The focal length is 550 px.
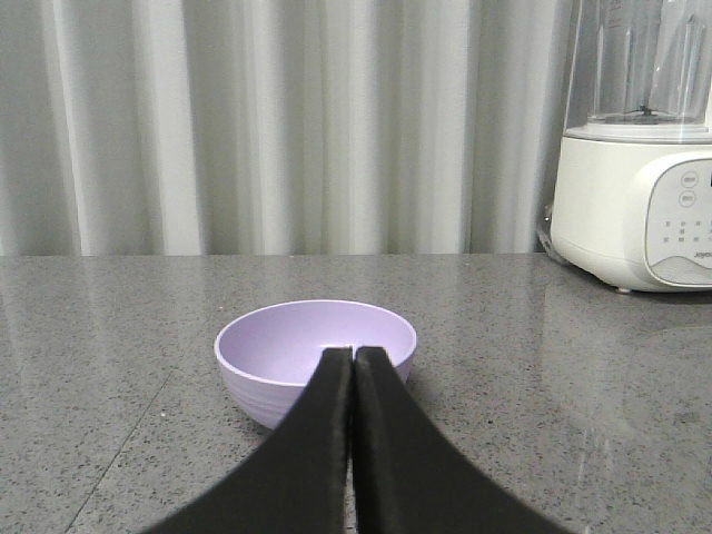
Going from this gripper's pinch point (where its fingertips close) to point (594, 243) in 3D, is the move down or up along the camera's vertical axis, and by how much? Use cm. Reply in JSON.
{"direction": "up", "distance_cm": 3.7}

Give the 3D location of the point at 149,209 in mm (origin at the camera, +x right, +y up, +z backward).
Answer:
(-302, 58, -804)

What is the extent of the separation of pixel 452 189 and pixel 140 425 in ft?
1.701

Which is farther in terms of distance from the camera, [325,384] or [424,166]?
[424,166]

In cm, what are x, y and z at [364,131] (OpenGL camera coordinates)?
(1.0, 15.7, -73.5)

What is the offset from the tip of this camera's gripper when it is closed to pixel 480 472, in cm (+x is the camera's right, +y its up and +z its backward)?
(1.6, 0.1, 4.7)

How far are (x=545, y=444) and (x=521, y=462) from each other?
1.05 inches

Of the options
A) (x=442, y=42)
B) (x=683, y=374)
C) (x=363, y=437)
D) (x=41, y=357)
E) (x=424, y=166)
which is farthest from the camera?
(x=424, y=166)

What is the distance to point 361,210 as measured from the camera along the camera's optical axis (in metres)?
0.766

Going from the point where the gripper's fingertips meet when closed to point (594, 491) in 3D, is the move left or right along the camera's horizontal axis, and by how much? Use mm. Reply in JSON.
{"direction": "right", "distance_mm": 131}

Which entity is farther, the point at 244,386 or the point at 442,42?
the point at 442,42

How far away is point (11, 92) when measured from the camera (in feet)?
2.428

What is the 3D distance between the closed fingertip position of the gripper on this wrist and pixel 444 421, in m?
0.270

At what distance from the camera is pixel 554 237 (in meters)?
0.696

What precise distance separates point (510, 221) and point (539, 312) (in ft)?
0.869

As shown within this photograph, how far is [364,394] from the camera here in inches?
3.71

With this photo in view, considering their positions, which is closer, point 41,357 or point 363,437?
point 363,437

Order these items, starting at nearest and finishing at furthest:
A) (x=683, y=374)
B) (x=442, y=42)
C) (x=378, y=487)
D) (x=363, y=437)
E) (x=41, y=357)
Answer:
(x=378, y=487) < (x=363, y=437) < (x=683, y=374) < (x=41, y=357) < (x=442, y=42)

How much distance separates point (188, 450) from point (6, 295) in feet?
1.323

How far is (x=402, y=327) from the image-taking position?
1.264ft

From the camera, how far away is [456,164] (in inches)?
29.44

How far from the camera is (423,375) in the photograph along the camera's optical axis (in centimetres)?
43.0

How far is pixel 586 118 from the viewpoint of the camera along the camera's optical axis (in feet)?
2.240

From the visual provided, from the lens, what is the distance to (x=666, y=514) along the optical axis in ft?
0.942

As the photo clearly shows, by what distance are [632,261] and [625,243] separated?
0.82 inches

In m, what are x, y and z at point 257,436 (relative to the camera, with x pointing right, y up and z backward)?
(-0.063, -0.120, -0.352)

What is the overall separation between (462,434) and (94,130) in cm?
63.5
